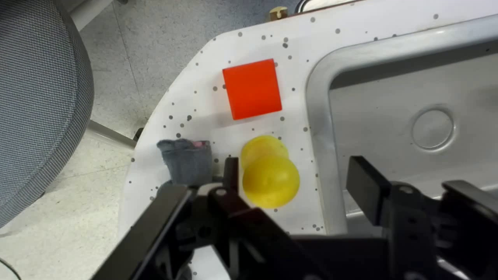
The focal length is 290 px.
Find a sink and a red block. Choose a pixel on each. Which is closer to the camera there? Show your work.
Sink: at (320, 128), depth ≈ 18.9 cm
Red block: at (253, 89), depth ≈ 15.8 cm
Depths: 15.8 < 18.9
Closer: red block
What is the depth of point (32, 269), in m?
0.87
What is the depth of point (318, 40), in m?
0.18
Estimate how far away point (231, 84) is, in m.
0.16
